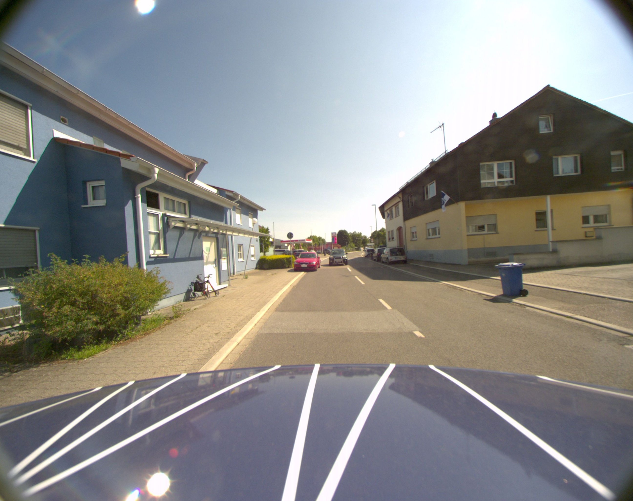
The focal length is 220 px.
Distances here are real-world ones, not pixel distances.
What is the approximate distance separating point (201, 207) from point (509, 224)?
18962 millimetres

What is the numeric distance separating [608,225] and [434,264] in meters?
10.4

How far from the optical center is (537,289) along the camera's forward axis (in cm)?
723

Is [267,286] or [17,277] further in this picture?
[267,286]

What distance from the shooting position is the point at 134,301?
4066mm

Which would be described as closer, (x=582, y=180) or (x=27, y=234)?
(x=27, y=234)

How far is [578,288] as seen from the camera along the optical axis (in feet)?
22.8

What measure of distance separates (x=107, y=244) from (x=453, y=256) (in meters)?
17.7

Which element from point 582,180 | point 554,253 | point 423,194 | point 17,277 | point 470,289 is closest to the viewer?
point 17,277

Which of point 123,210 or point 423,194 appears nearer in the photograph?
point 123,210

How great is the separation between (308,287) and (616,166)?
70.6ft

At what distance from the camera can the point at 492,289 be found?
789cm

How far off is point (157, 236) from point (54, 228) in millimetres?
1998

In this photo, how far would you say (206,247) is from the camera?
359 inches

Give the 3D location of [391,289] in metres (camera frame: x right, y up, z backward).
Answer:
(3.01, -1.48, -9.07)

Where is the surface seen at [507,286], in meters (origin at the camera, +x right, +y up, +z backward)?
(5.39, -0.95, -6.33)

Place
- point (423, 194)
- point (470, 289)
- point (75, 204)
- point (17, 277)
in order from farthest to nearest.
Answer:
point (423, 194) → point (470, 289) → point (75, 204) → point (17, 277)

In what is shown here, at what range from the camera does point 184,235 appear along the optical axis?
24.8 feet

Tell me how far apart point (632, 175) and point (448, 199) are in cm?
1084

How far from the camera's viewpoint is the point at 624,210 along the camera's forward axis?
46.1ft

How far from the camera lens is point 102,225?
5404 millimetres

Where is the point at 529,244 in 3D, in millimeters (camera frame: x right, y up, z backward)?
(14391, 558, -15104)

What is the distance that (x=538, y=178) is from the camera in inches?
549
